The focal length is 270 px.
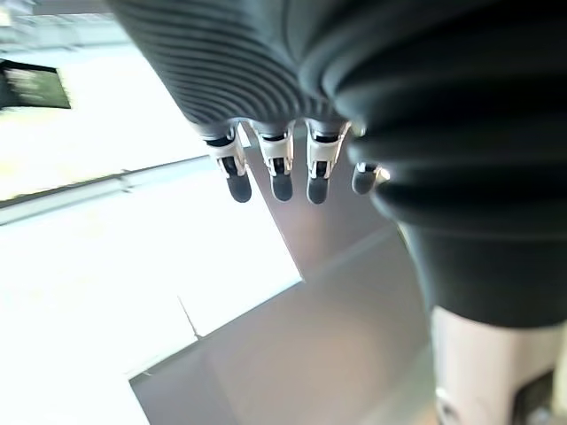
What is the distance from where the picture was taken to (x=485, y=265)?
6.1 cm

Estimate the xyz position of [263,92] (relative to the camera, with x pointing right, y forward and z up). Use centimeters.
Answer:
(-0.8, 7.9, 3.8)

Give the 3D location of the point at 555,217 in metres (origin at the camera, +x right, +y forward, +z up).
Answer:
(0.050, 0.051, 0.001)

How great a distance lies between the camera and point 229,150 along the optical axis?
0.133m

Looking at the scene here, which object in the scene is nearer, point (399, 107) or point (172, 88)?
point (399, 107)

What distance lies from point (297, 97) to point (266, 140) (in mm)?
70

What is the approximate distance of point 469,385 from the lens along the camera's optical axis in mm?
79

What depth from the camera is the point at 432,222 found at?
0.061 metres

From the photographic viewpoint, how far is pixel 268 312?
1816 millimetres

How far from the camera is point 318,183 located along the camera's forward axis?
6.87 inches

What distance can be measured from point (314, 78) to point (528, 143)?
0.045 m

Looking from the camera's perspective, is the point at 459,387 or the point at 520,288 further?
the point at 459,387

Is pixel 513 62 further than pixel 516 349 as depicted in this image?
No

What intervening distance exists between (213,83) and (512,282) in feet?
0.301

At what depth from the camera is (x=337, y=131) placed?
5.11 inches

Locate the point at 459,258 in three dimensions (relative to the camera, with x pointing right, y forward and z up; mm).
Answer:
(39, 63, -9)

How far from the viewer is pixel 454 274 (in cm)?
6.6

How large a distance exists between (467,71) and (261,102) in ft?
0.180

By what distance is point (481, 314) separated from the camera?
68 millimetres

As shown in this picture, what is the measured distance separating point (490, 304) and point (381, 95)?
56 millimetres

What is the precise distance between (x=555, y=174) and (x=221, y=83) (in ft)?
0.265
